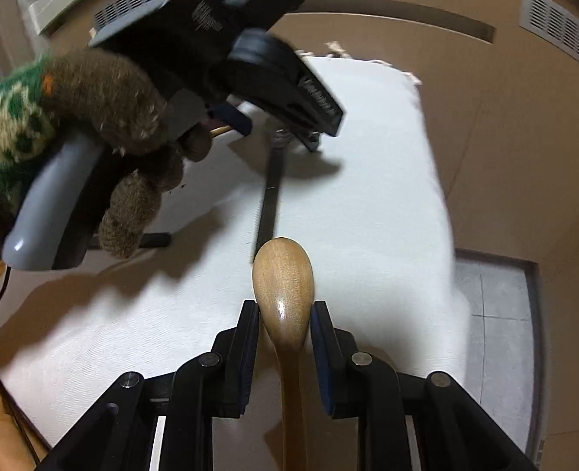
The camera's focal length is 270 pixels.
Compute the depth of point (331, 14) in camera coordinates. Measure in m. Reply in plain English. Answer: In camera coordinates, point (331, 14) has a depth of 0.288 m.
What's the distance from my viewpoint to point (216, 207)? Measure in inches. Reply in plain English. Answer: The depth of point (216, 207) is 7.5 in.
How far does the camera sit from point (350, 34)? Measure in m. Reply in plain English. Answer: Point (350, 34) lies at roughly 0.307 m from the camera.
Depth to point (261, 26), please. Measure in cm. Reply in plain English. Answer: The estimated depth of point (261, 26) from the camera is 9.7 cm.
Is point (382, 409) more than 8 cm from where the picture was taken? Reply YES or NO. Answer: NO
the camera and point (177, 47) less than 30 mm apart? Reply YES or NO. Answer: NO
